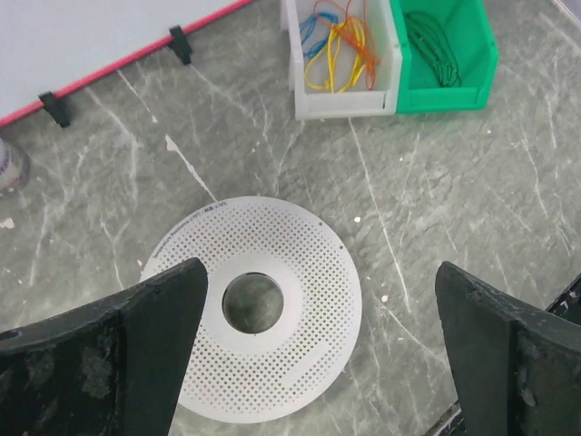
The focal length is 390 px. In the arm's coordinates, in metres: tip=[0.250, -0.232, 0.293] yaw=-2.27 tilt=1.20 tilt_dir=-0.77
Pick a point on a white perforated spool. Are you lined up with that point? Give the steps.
White perforated spool: at (256, 309)
Where the gripper would land if lowered straight down: (287, 311)
Error right in the image ≈ -0.027 m
Error up in the image ≈ 0.003 m
Image right, in the arm's axes = (cos(yaw), sin(yaw)) = (cos(-2.27), sin(-2.27)) = (-0.644, -0.765)
Image up, in the arm's axes = (-sin(yaw), cos(yaw)) = (0.765, -0.644)
Move = error right * image right + error up * image up = -0.027 * (-0.644, -0.765) + 0.003 * (0.765, -0.644) = (0.020, 0.019) m
New position = tip + move = (0.250, -0.232) + (0.020, 0.019) = (0.270, -0.213) m
Length of the move = sqrt(0.020^2 + 0.019^2) = 0.028 m
Lined up (within 0.02 m)? 0.028 >= 0.02, so no
